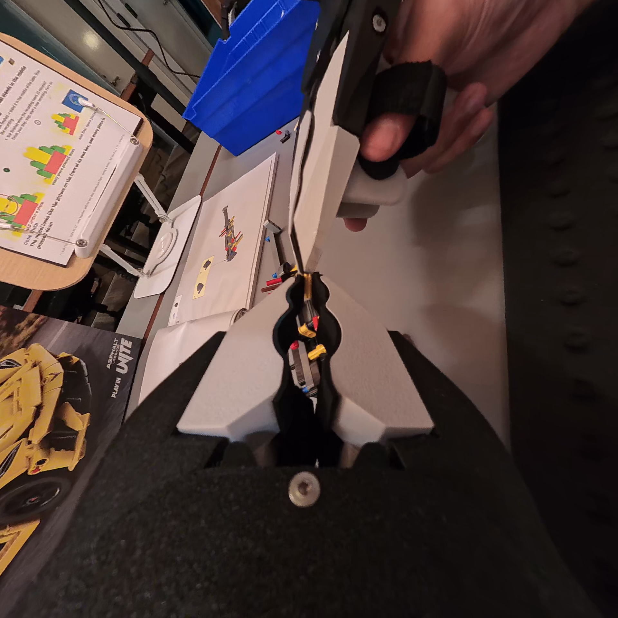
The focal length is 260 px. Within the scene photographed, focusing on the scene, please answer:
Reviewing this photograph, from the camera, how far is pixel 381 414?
6.8cm

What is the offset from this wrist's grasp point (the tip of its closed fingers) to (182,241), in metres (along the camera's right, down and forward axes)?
(-0.248, -0.117, 0.354)

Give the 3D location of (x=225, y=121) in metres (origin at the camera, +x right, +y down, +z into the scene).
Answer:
(-0.139, -0.311, 0.431)

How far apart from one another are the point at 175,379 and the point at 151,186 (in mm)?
4218

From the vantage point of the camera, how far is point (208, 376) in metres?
0.078

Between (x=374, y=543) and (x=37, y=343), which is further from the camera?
(x=37, y=343)

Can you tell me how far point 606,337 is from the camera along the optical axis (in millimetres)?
112

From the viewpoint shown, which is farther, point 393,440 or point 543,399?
point 543,399

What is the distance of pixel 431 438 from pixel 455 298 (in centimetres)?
13.6

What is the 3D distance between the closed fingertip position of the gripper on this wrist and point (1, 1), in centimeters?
523.5

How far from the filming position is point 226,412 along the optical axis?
0.223 feet

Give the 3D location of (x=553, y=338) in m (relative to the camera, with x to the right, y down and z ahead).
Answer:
(0.116, 0.014, 0.123)

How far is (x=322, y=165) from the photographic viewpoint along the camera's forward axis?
11.7cm

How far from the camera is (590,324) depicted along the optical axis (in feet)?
0.383

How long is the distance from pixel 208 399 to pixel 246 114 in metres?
0.485

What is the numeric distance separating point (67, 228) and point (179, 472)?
1.544 ft

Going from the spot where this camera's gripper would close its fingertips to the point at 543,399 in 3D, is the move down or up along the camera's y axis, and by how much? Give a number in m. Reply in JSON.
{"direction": "down", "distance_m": 0.056}

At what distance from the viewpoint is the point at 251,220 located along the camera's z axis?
0.372 m

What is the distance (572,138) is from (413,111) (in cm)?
11.1

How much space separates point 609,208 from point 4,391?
1.834 ft

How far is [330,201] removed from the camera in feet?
0.401

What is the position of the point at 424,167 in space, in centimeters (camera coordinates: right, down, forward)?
(7.7, -9.4, 17.3)

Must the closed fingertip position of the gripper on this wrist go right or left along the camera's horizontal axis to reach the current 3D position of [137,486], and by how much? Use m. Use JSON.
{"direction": "left", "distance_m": 0.035}

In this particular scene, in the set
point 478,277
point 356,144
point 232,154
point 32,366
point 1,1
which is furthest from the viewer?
point 1,1

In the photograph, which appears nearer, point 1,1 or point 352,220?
point 352,220

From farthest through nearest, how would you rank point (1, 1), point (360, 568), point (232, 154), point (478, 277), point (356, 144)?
1. point (1, 1)
2. point (232, 154)
3. point (478, 277)
4. point (356, 144)
5. point (360, 568)

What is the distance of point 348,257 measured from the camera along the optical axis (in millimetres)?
242
